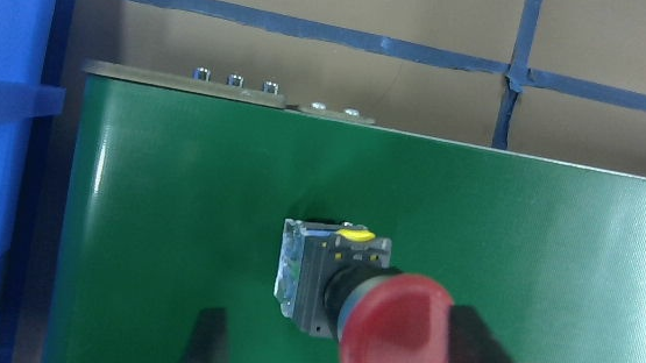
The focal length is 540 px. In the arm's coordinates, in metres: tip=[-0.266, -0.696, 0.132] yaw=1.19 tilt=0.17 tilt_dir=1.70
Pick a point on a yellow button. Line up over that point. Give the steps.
Yellow button: at (353, 235)
Spot straight below the gripper: (322, 313)
Offset right in the picture ~ 0.015 m
Offset up in the picture ~ 0.022 m
Picture right, in the arm's axes = (cos(yaw), sin(yaw)) = (cos(1.19), sin(1.19)) = (0.372, 0.928)
Picture up, in the arm's axes = (-sin(yaw), cos(yaw)) = (-0.928, 0.372)
Move = offset right * picture right + offset up * picture up = 0.015 * (0.372, 0.928) + 0.022 * (-0.928, 0.372) = (-0.015, 0.022) m
Goal = tip + move = (-0.266, -0.696) + (-0.015, 0.022) = (-0.281, -0.674) m
Length of the move = sqrt((-0.015)**2 + 0.022**2) = 0.027 m
Lined up before moving (within 0.02 m)? 0.027 >= 0.02, so no
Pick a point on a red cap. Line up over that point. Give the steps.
Red cap: at (395, 336)
Spot straight below the gripper: (322, 313)
Offset right in the picture ~ 0.018 m
Offset up in the picture ~ -0.002 m
Picture right, in the arm's axes = (cos(yaw), sin(yaw)) = (cos(1.19), sin(1.19)) = (0.372, 0.928)
Picture up, in the arm's axes = (-sin(yaw), cos(yaw)) = (-0.928, 0.372)
Move = offset right * picture right + offset up * picture up = 0.018 * (0.372, 0.928) + (-0.002) * (-0.928, 0.372) = (0.009, 0.016) m
Goal = tip + move = (-0.266, -0.696) + (0.009, 0.016) = (-0.257, -0.680) m
Length of the move = sqrt(0.009**2 + 0.016**2) = 0.018 m
Lined up before moving (within 0.02 m)? 0.018 < 0.02, so yes
